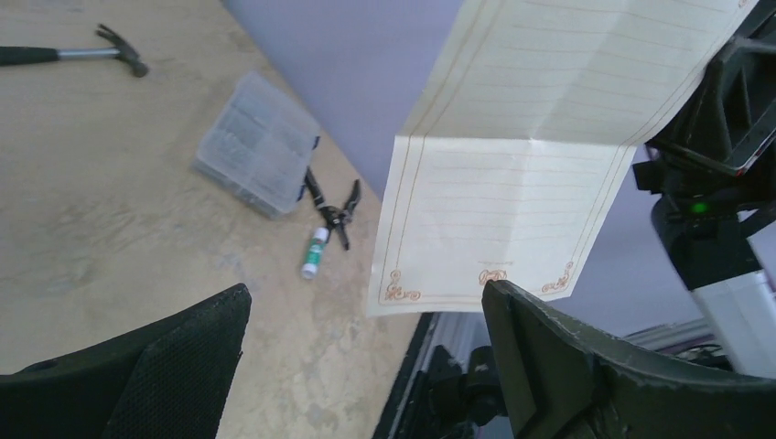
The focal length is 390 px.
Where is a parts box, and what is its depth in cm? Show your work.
Pixel: (258, 143)
Endpoints: (219, 116), (305, 171)
Span in the image = sqrt((305 - 219)**2 + (171 - 116)**2) = 102 px
Physical span ~ 13.2 cm
Distance from the camera = focal length * physical span / span in the image = 390 * 13.2 / 102 = 50.5 cm
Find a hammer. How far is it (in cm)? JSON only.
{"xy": [69, 54], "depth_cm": 41.9}
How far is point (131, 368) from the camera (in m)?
0.079
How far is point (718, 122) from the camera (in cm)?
21.5
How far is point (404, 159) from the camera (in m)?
0.183
